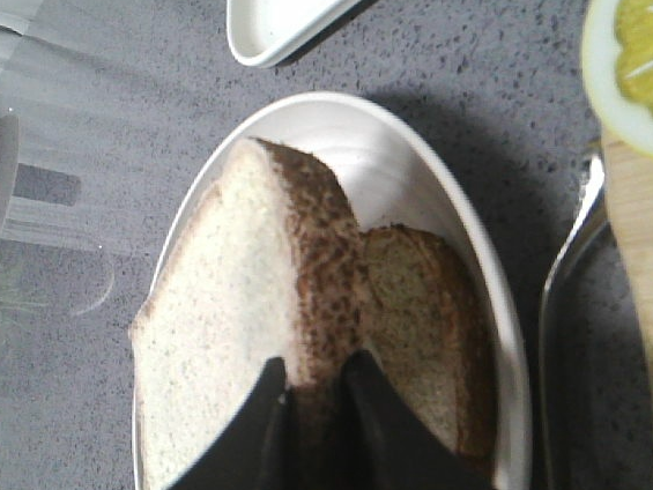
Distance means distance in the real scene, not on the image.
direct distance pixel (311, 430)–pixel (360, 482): 11 mm.
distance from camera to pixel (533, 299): 140 mm.
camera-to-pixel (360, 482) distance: 90 mm.
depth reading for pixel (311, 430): 94 mm.
